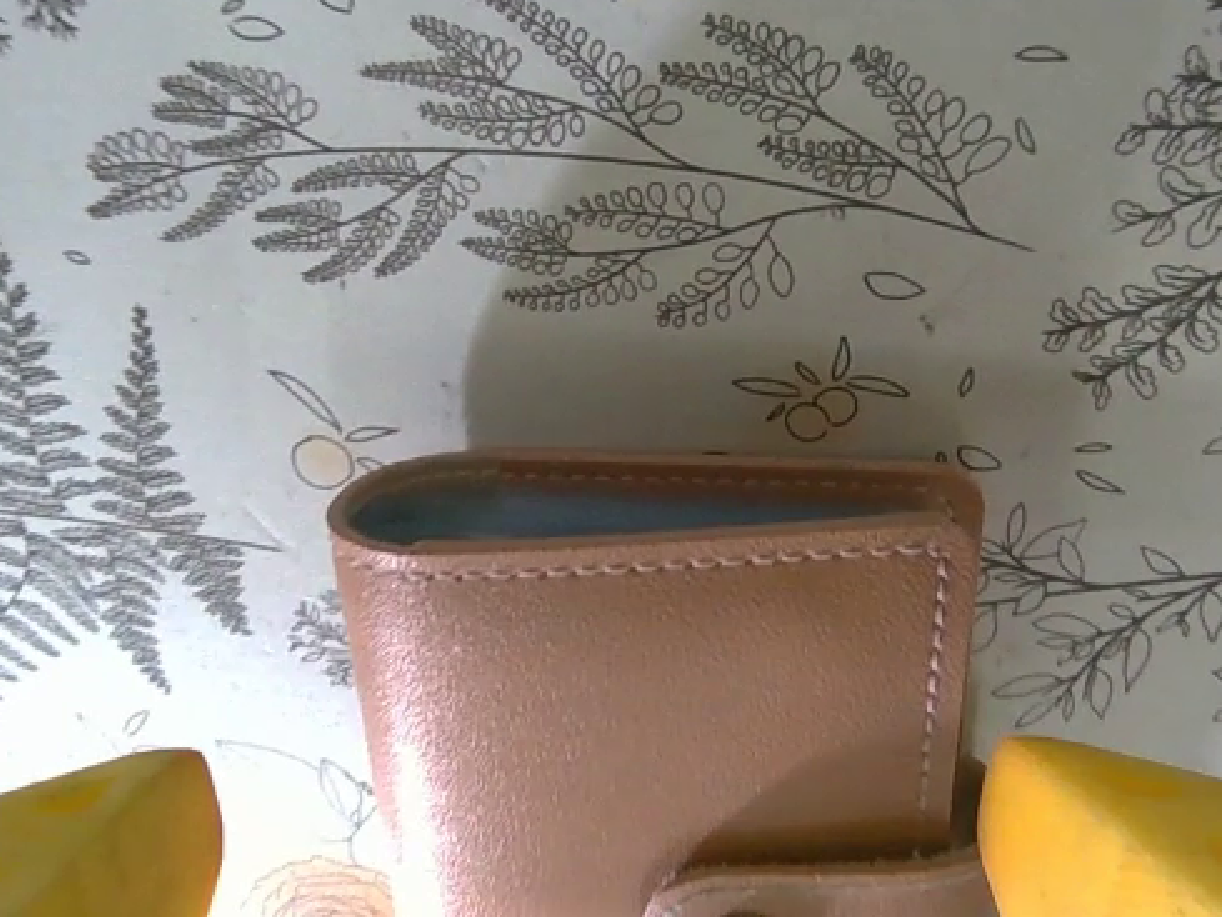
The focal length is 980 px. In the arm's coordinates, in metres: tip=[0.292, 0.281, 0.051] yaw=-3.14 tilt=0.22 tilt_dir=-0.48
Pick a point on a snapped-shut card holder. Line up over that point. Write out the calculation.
Snapped-shut card holder: at (645, 723)
Spot straight below the gripper: (624, 706)
Gap right in the image ≈ 0.002 m
Gap up in the image ≈ -0.002 m
Image right, in the arm's axes = (cos(yaw), sin(yaw)) = (cos(-3.14), sin(-3.14)) = (-1.000, -0.002)
Image up, in the arm's axes = (-sin(yaw), cos(yaw)) = (0.002, -1.000)
Move = gap right * image right + gap up * image up = 0.002 * (-1.000, -0.002) + (-0.002) * (0.002, -1.000) = (-0.002, 0.002) m
Target = tip + move = (0.292, 0.281) + (-0.002, 0.002) = (0.290, 0.283) m
Length of the move = sqrt((-0.002)^2 + 0.002^2) = 0.003 m
Lined up before moving (within 0.02 m)? 0.003 < 0.02, so yes
